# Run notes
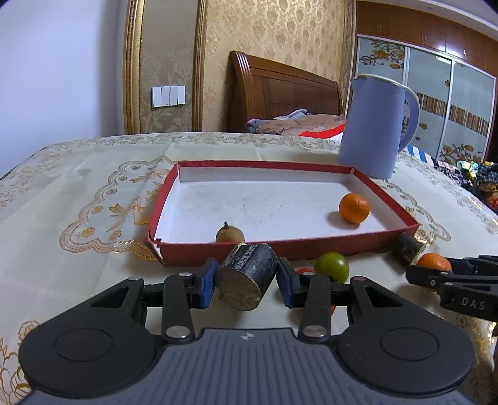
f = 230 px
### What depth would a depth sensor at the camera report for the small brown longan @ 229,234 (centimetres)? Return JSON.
{"result_cm": 22.5}

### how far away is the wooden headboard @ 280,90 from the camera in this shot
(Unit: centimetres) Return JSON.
{"result_cm": 146.1}

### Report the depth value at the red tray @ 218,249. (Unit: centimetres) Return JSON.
{"result_cm": 20.0}

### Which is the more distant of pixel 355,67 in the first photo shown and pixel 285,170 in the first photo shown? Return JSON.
{"result": "pixel 355,67 in the first photo shown"}

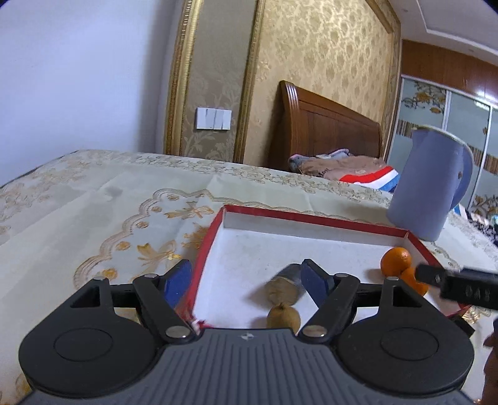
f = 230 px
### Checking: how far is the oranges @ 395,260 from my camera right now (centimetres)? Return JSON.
{"result_cm": 24.7}

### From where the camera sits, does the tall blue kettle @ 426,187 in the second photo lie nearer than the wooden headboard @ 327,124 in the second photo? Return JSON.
{"result": true}

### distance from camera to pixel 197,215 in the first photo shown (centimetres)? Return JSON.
{"result_cm": 29.2}

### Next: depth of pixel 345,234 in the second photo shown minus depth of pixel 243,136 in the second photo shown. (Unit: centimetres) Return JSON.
{"result_cm": -76.1}

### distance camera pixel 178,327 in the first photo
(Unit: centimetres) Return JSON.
{"result_cm": 6.2}

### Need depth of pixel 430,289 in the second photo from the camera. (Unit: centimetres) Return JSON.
{"result_cm": 24.0}

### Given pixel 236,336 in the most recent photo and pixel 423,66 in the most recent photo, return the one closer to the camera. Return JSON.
{"result": "pixel 236,336 in the most recent photo"}

